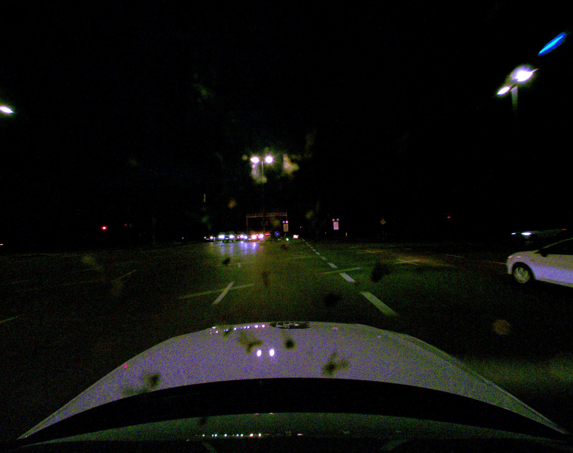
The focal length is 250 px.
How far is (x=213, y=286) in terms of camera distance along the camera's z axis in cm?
699

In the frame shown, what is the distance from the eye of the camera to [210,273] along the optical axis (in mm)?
9158

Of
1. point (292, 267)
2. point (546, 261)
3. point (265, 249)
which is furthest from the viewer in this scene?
point (265, 249)

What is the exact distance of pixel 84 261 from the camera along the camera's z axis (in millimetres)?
14378

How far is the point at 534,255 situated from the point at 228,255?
1455 centimetres

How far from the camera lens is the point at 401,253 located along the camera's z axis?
15.6 meters

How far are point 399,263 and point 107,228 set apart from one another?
49277 millimetres

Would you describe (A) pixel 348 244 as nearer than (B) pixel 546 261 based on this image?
No

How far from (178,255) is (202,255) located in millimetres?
1918

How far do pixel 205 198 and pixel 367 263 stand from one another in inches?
1071

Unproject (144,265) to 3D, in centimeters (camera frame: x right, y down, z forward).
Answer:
(-705, 189, 1222)

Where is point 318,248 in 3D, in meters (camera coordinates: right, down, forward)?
(2.70, 1.87, 20.92)

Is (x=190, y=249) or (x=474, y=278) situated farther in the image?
(x=190, y=249)

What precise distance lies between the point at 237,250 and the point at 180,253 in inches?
170

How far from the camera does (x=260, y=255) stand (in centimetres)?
1614

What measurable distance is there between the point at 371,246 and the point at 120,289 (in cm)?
2023

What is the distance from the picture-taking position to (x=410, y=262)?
453 inches

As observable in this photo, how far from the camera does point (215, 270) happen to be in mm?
9869

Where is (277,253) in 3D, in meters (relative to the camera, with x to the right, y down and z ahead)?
(-0.66, 1.88, 17.38)

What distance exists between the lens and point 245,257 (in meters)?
14.9

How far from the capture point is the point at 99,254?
18767mm

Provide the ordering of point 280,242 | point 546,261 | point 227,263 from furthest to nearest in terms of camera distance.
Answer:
point 280,242 > point 227,263 > point 546,261

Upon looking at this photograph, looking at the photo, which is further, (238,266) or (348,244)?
(348,244)
